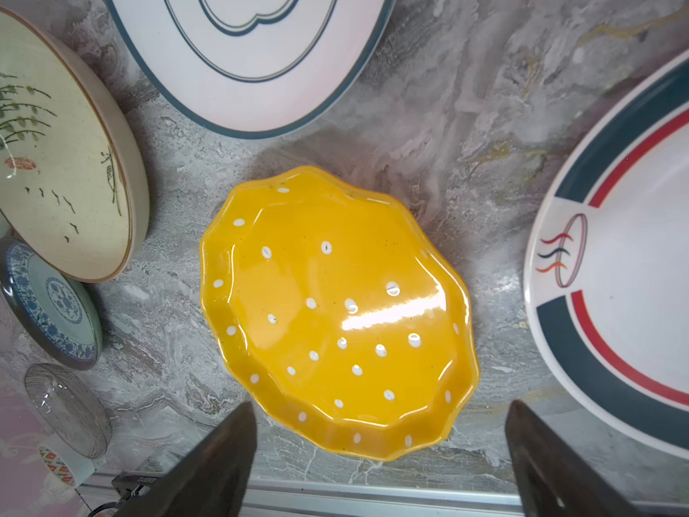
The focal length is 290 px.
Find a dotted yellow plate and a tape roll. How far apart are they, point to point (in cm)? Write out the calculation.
Dotted yellow plate: at (339, 313), depth ≈ 19.7 cm
Tape roll: at (59, 463), depth ≈ 46.2 cm
Offset in the image plane ≈ 55.6 cm
Depth offset = 46.2 − 19.7 = 26.5 cm
Total distance = √(offset in the image plane² + depth offset²) = √(55.6² + 26.5²) = 61.6 cm
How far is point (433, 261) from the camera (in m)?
0.145
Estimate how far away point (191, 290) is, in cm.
25.3
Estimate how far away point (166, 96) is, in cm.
17.0
